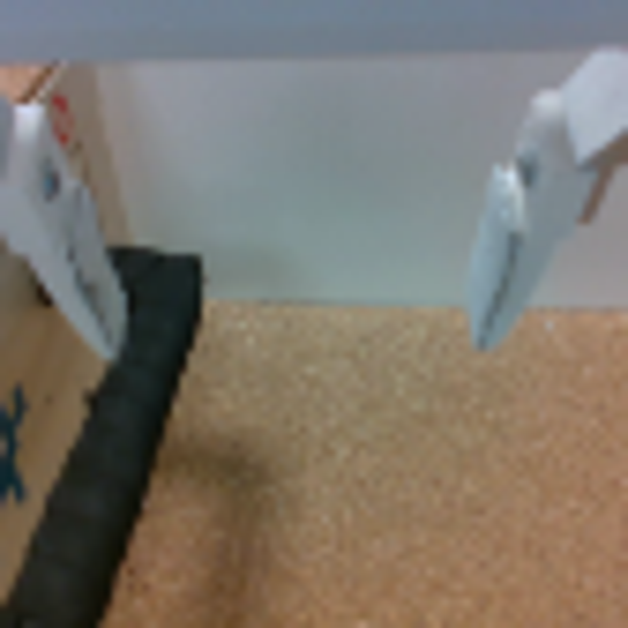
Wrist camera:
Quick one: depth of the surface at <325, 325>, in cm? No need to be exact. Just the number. 57
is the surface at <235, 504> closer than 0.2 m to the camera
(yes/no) No
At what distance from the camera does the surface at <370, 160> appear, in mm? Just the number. 516
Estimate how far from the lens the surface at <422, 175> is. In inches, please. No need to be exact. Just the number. 20
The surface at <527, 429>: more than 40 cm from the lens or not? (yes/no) Yes
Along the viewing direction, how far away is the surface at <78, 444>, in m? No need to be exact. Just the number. 0.28
